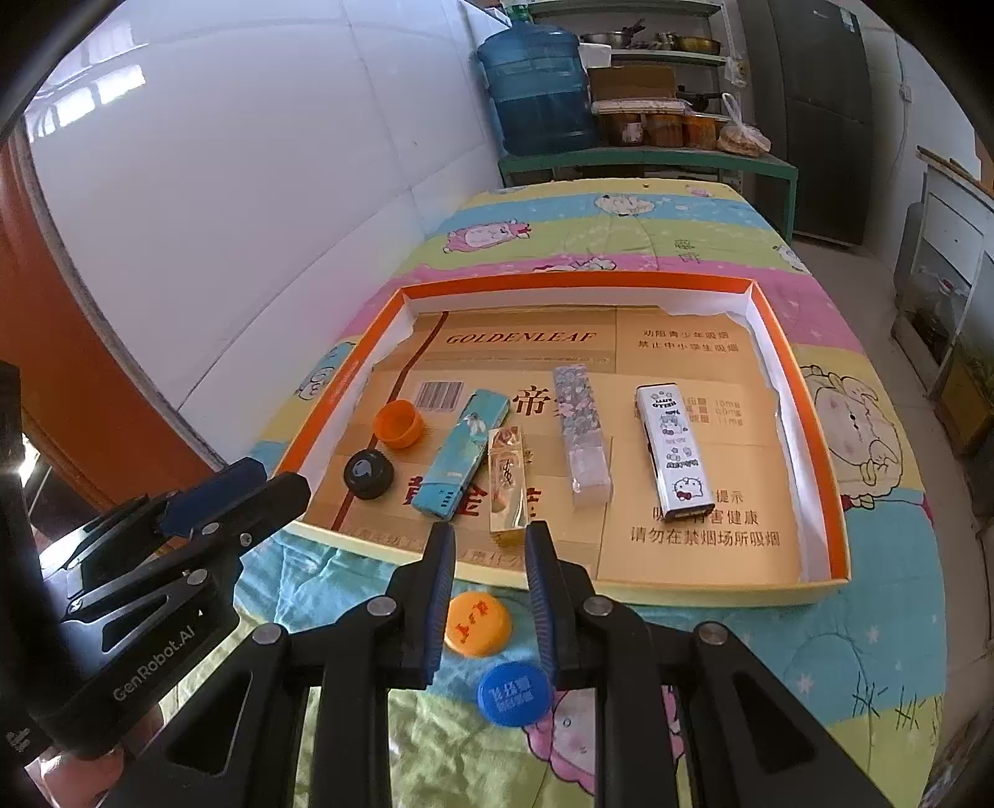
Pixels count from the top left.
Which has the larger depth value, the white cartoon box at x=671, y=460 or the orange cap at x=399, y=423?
The orange cap
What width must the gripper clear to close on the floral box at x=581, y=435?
About 2.0 cm
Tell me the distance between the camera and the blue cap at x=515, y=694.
About 12.4 cm
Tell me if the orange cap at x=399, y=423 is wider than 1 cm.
Yes
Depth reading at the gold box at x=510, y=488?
About 18.0 cm
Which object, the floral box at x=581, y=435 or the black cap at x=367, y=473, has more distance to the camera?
The black cap
